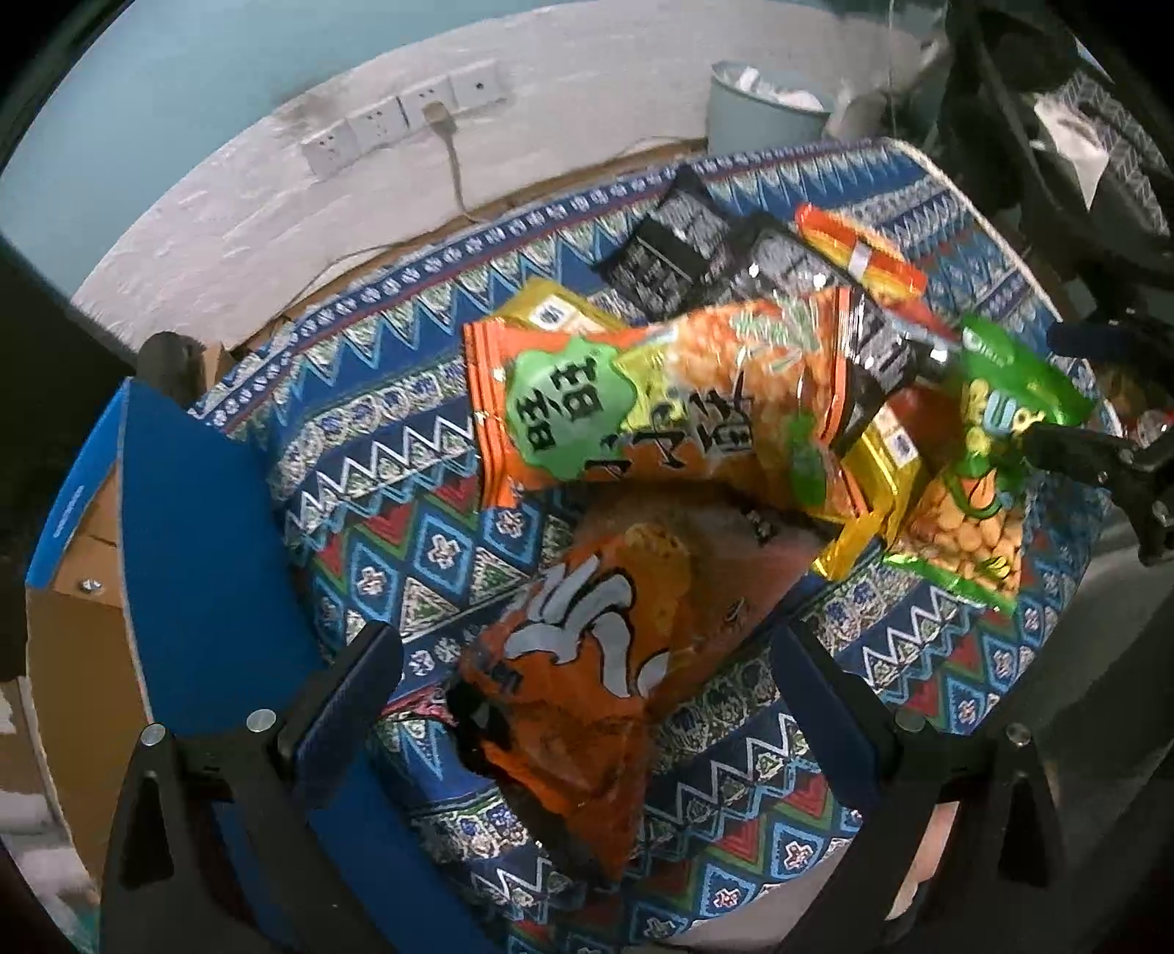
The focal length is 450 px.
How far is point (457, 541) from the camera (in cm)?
19.7
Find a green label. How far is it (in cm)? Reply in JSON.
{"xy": [569, 398], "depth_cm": 15.2}
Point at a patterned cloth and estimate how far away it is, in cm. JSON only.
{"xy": [352, 405], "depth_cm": 21.5}
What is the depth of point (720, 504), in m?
0.145
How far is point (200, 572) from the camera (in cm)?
12.9
